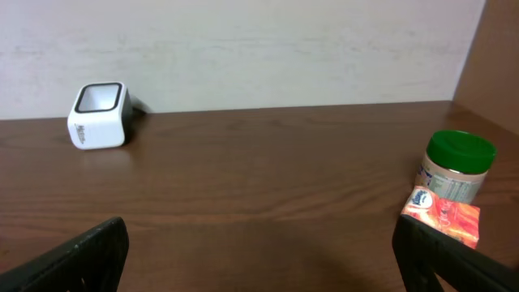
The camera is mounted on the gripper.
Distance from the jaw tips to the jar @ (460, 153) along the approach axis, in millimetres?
Something like 201 millimetres.
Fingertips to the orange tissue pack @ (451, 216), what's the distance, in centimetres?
About 30.0 centimetres straight-line.
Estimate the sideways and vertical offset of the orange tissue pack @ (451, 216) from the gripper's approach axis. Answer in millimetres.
It's 218 millimetres to the right and 124 millimetres down in the gripper's frame.
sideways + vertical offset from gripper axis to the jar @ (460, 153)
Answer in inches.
In the gripper's frame, pointing the fingers straight at the jar @ (460, 153) calls for a shift of 9.2 inches to the right and 2.5 inches down.
